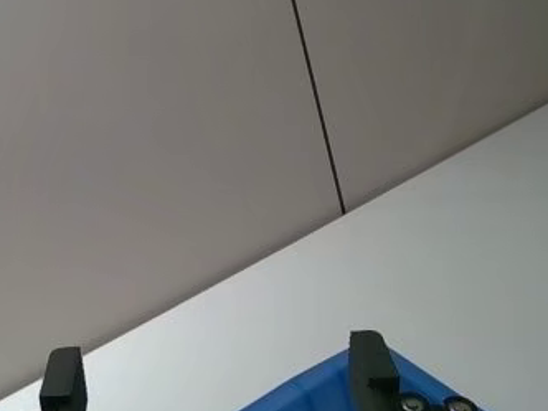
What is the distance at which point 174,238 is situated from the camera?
0.583 m

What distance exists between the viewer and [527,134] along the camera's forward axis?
2.439 ft

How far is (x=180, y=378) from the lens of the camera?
49.9cm

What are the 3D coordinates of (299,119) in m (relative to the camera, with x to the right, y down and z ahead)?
(0.023, -0.083, 0.629)

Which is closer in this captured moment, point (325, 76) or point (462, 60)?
point (325, 76)

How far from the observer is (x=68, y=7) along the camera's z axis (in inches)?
18.95

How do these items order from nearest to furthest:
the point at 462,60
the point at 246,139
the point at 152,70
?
the point at 152,70 < the point at 246,139 < the point at 462,60

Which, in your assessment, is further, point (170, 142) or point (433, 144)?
point (433, 144)

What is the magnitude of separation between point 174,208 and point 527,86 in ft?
1.510

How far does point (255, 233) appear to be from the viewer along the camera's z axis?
0.631 meters

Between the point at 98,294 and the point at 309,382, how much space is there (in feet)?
0.837

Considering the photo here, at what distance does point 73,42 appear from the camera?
49.0 centimetres

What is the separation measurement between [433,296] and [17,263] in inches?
12.83

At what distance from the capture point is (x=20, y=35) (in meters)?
0.466

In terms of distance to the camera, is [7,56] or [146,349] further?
[146,349]

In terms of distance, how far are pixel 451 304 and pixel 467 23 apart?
1.135 feet

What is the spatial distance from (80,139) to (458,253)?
1.068 ft

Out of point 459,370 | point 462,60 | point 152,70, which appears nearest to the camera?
point 459,370

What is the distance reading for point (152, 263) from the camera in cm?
57.6

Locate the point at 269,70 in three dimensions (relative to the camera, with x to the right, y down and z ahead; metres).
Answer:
(-0.004, -0.125, 0.598)

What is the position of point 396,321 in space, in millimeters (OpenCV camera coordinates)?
(89, 84, 508)

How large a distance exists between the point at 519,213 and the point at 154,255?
0.322 meters

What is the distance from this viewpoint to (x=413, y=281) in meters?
0.548
